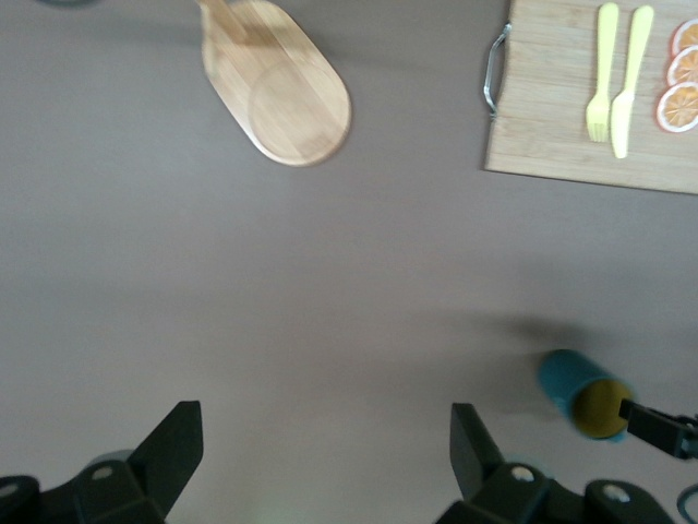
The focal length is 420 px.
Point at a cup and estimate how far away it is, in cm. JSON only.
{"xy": [585, 392], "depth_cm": 52.5}
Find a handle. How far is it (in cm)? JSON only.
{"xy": [507, 26], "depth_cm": 51.4}
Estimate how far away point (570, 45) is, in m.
0.51
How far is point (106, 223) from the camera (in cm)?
57.9
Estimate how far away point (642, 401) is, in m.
0.59
